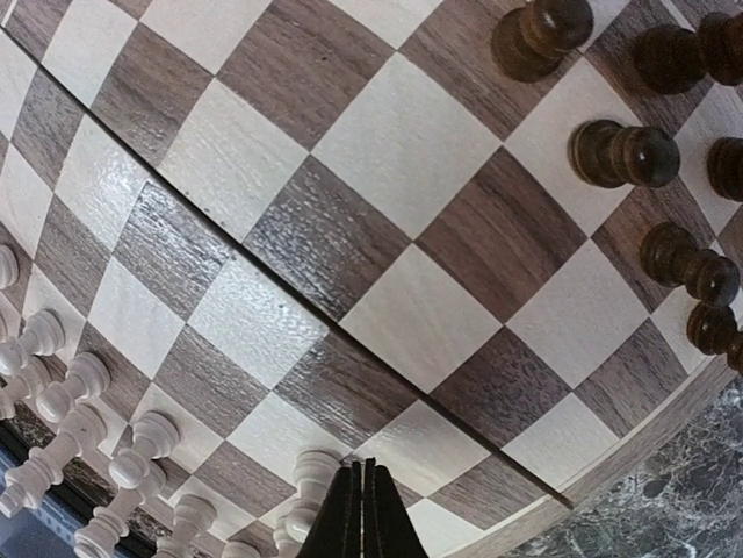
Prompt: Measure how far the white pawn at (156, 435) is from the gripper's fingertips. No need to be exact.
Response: Around 3 inches

